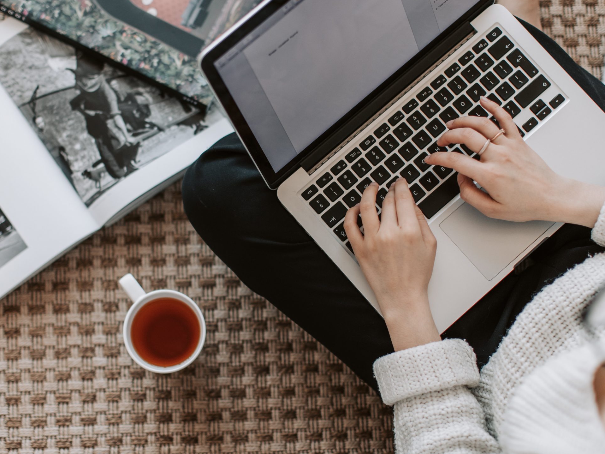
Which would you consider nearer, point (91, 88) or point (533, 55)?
point (533, 55)

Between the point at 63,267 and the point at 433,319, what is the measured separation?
0.56m

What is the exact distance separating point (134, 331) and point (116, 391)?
161mm

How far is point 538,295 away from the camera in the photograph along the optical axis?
1.85 ft

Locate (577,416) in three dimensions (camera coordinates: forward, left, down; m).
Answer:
(0.46, -0.24, 0.16)

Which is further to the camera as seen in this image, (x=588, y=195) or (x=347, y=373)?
(x=347, y=373)

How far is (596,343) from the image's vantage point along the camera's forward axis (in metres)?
0.51

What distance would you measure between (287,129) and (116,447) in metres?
0.56

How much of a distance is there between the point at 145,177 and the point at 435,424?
19.4 inches

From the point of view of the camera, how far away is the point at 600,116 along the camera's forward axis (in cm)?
62

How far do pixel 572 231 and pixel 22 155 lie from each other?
0.74 m

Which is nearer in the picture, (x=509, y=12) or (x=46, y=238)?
(x=509, y=12)

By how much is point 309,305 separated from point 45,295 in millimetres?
434

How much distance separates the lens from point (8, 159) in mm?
729

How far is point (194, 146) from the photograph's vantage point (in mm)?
750

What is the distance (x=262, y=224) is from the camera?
626 millimetres

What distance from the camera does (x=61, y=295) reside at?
79 cm

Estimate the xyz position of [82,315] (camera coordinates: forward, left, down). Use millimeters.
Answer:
(793, 339, 136)

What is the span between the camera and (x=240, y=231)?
2.08 ft

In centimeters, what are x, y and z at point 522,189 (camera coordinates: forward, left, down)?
(56, -23, -4)

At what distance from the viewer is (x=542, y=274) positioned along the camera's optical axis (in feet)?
2.07
